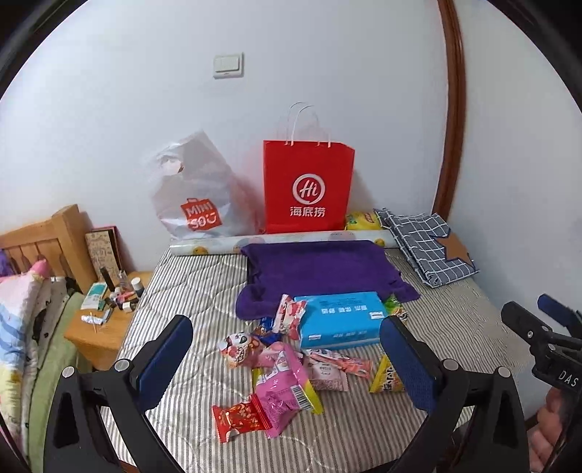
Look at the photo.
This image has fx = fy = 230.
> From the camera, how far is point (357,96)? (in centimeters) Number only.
58.1
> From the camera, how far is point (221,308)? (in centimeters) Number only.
41.0
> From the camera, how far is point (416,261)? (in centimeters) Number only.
53.0
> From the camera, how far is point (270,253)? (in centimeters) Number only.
55.2
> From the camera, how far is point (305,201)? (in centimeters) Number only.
59.6
